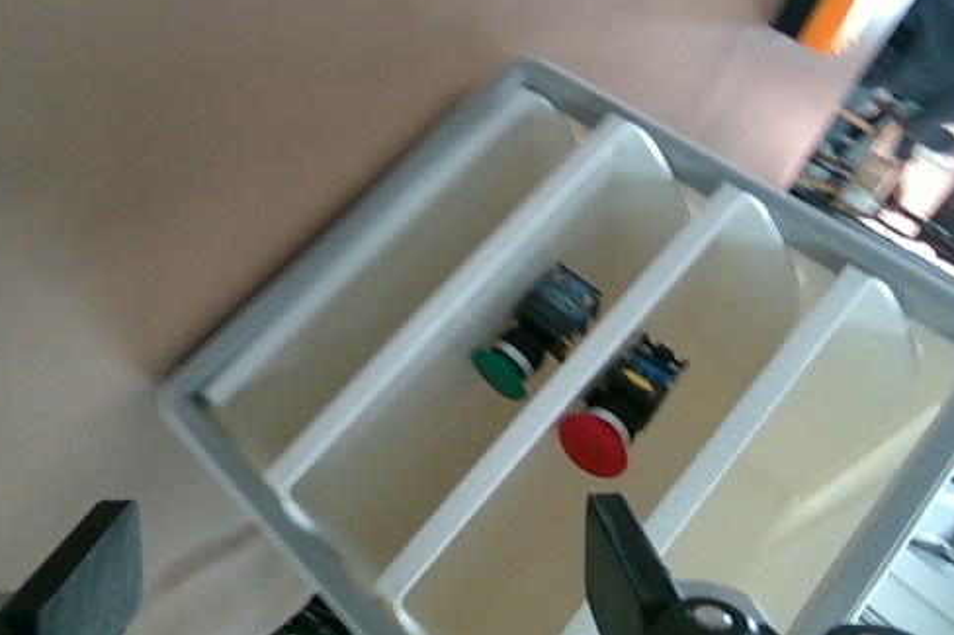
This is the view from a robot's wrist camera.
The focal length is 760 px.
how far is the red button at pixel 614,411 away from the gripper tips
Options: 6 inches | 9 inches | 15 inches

9 inches

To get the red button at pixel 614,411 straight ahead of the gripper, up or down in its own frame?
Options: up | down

down

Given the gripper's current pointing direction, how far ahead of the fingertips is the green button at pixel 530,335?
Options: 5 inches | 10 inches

10 inches

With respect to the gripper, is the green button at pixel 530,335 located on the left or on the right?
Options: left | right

right

